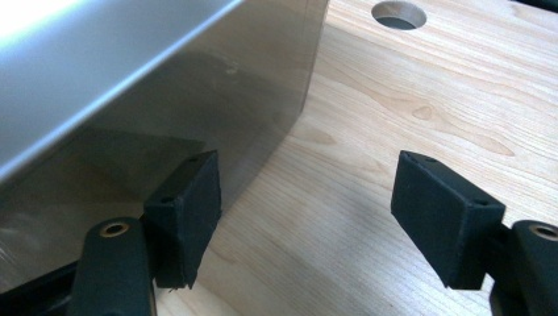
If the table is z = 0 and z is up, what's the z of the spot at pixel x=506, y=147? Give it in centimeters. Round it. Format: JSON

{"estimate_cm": 0}

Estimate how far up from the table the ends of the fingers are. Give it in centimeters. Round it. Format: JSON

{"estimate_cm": 5}

